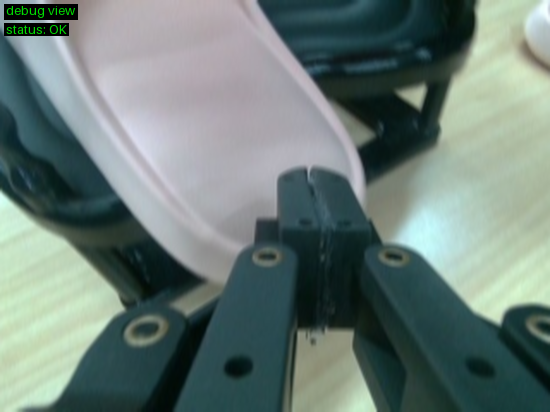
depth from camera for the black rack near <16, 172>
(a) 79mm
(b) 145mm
b
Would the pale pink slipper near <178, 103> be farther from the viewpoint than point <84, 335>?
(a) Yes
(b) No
b
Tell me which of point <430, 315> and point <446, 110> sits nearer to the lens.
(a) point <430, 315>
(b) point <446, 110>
a
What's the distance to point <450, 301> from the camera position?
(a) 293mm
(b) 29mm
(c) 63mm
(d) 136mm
c
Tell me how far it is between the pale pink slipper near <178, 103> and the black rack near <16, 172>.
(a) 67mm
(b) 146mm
a
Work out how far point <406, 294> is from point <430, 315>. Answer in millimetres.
6mm
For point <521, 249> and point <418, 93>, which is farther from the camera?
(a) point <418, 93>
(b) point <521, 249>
a
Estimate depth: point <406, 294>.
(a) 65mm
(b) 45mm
a
